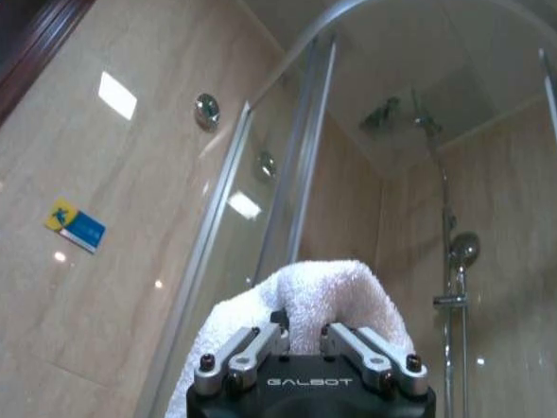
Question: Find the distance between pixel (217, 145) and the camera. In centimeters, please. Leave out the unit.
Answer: 114.3

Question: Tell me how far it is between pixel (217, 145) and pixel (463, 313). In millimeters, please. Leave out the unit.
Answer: 998

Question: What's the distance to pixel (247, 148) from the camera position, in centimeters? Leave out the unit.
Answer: 117.1

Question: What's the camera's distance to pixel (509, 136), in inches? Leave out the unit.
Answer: 47.5

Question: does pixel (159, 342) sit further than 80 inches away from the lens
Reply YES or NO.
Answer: NO

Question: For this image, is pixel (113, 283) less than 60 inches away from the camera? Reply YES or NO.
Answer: YES

